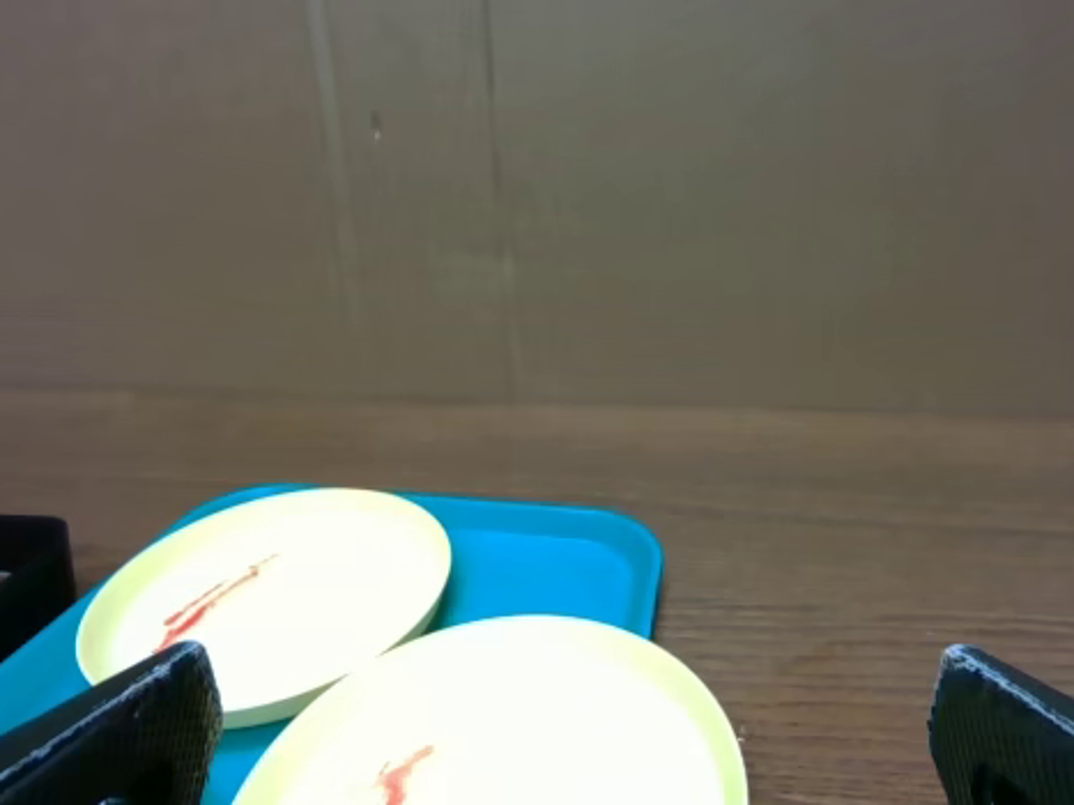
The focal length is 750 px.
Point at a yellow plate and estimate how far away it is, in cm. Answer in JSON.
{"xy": [527, 723], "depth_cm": 31.0}
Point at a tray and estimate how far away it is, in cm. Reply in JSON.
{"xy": [548, 560], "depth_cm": 42.7}
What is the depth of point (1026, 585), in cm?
38.8
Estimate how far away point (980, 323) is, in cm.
55.0
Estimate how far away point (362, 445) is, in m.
0.59
